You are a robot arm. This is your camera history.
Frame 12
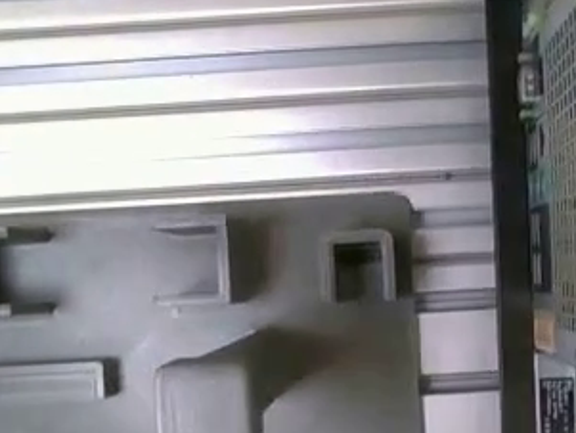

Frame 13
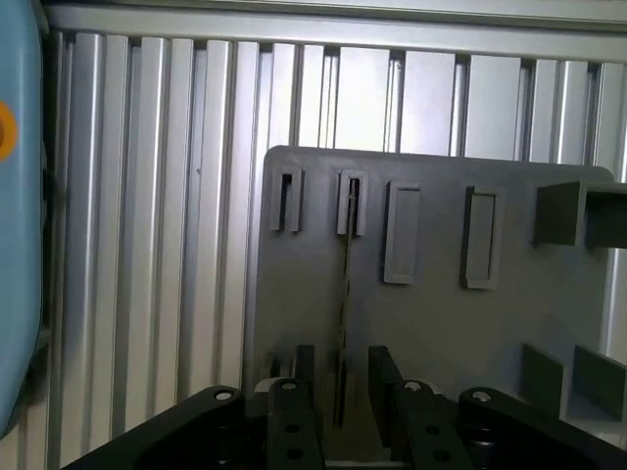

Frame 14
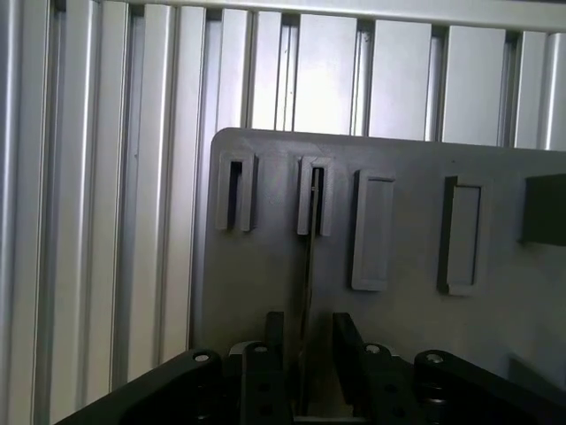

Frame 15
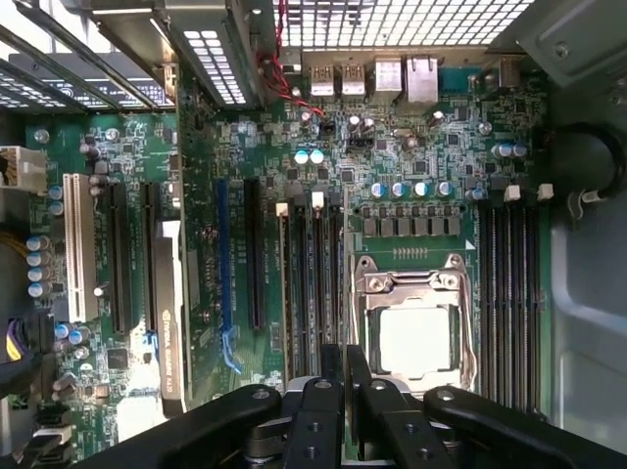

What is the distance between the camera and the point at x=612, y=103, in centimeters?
19.3
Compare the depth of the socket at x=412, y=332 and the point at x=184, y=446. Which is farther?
socket at x=412, y=332
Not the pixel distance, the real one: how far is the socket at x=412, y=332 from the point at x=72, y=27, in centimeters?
22.1
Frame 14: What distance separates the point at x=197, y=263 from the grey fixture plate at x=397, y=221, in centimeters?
10.6
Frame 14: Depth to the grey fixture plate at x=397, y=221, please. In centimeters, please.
17.6
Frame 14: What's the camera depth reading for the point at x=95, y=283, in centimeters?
18.3
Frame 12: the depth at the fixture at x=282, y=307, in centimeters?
35.2
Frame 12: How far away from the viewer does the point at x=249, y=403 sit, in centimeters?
21.4
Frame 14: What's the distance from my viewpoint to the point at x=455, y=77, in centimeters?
18.4
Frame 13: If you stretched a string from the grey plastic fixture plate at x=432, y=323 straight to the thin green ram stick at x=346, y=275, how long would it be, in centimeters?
5.9
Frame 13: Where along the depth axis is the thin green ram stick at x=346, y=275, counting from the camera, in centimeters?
22.4
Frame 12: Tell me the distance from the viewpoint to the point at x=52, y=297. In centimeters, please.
36.6
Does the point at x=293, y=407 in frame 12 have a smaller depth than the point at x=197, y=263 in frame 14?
nope
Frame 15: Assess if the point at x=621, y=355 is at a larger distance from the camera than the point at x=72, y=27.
yep
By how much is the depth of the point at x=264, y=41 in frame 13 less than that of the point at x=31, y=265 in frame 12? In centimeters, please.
13.6
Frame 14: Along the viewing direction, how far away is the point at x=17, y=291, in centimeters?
18.2
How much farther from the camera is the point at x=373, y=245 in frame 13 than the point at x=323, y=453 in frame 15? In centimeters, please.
15.3
